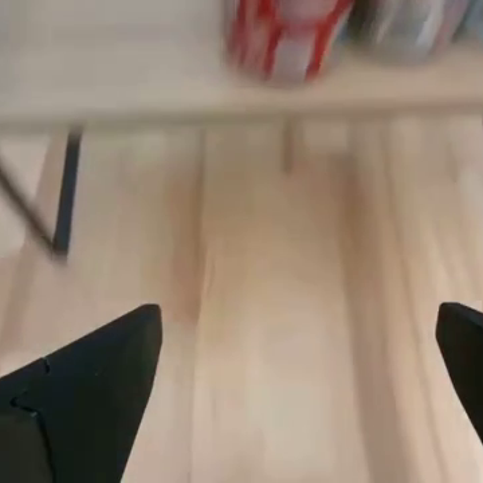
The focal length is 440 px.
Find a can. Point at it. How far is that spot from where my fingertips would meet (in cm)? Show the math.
Where the fingertips would meet: at (306, 317), depth ≈ 10.9 cm
Can: at (283, 32), depth ≈ 21.2 cm
Forward = object depth − fingertip depth = 21.2 − 10.9 = 10.3 cm
Right of the fingertips ≈ -0.1 cm
Down from the fingertips ≈ -12.2 cm
Total distance = √(forward² + right² + down²) = √(10.3² + (-0.1)² + (-12.2)²) = 16.0 cm
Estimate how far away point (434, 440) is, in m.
0.285
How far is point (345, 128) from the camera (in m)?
0.411
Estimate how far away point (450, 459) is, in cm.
27.9
